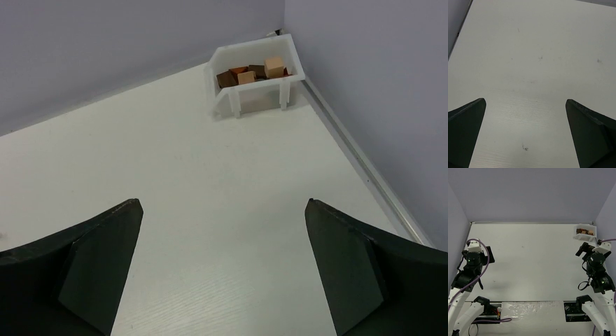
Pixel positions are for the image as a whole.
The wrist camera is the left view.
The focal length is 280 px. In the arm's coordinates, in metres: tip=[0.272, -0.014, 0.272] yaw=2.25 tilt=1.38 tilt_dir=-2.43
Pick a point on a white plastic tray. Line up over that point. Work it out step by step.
White plastic tray: at (241, 98)
Where the gripper would land: (253, 279)
Gap right in the image ≈ -0.004 m
Gap up in the image ≈ 0.300 m
Image right, in the arm's axes = (cos(yaw), sin(yaw)) = (cos(2.25), sin(2.25)) = (-0.628, 0.778)
Image up, in the arm's axes = (-sin(yaw), cos(yaw)) = (-0.778, -0.628)
Move = gap right × image right + gap up × image up = -0.004 × (-0.628, 0.778) + 0.300 × (-0.778, -0.628) = (-0.231, -0.192) m
Goal = tip + move = (0.272, -0.014) + (-0.231, -0.192) = (0.041, -0.206) m
Distance to move = √((-0.231)² + (-0.192)²) = 0.300 m
Lined up to begin with (within 0.02 m)? 0.300 ≥ 0.02, so no
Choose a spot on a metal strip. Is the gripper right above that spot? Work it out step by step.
Metal strip: at (364, 168)
Where the gripper would land: (253, 279)
Gap right in the image ≈ 0.194 m
Gap up in the image ≈ 0.176 m
Image right, in the arm's axes = (cos(yaw), sin(yaw)) = (cos(2.25), sin(2.25)) = (-0.628, 0.778)
Image up, in the arm's axes = (-sin(yaw), cos(yaw)) = (-0.778, -0.628)
Move = gap right × image right + gap up × image up = 0.194 × (-0.628, 0.778) + 0.176 × (-0.778, -0.628) = (-0.259, 0.040) m
Goal = tip + move = (0.272, -0.014) + (-0.259, 0.040) = (0.013, 0.026) m
Distance to move = √((-0.259)² + 0.040²) = 0.262 m
Lined up (within 0.02 m)? 0.262 ≥ 0.02, so no
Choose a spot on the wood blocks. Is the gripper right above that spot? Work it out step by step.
Wood blocks: at (252, 72)
Where the gripper would land: (253, 279)
Gap right in the image ≈ 0.018 m
Gap up in the image ≈ 0.356 m
Image right, in the arm's axes = (cos(yaw), sin(yaw)) = (cos(2.25), sin(2.25)) = (-0.628, 0.778)
Image up, in the arm's axes = (-sin(yaw), cos(yaw)) = (-0.778, -0.628)
Move = gap right × image right + gap up × image up = 0.018 × (-0.628, 0.778) + 0.356 × (-0.778, -0.628) = (-0.288, -0.210) m
Goal = tip + move = (0.272, -0.014) + (-0.288, -0.210) = (-0.016, -0.224) m
Distance to move = √((-0.288)² + (-0.210)²) = 0.356 m
Lined up (within 0.02 m)? 0.356 ≥ 0.02, so no
